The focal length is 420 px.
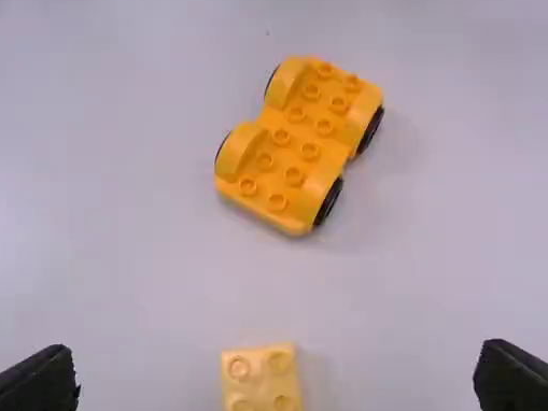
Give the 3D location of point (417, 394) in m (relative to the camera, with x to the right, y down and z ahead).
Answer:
(0.066, 0.086, 0.190)

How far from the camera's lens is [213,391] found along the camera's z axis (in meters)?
0.191

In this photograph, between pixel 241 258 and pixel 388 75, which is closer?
pixel 241 258

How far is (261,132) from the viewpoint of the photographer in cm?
21.1

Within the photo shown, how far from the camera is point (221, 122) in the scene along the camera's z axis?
9.64 inches

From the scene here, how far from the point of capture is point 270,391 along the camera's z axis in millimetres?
175

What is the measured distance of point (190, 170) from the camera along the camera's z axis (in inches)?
9.19

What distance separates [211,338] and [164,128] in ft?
0.396

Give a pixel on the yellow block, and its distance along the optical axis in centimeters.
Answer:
(265,407), 17.3 centimeters

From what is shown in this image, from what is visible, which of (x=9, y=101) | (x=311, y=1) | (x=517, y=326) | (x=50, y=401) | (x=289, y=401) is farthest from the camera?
(x=311, y=1)

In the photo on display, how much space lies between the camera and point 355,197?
22.7cm

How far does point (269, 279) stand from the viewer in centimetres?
21.1

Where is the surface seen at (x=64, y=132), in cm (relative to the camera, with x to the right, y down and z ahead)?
(-12.1, -4.2, 24.3)

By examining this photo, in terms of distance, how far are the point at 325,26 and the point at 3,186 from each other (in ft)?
0.701

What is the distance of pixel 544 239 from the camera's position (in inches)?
8.58

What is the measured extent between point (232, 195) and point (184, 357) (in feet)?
0.263

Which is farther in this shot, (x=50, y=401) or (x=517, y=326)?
(x=517, y=326)

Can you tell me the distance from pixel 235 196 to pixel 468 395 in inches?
5.61
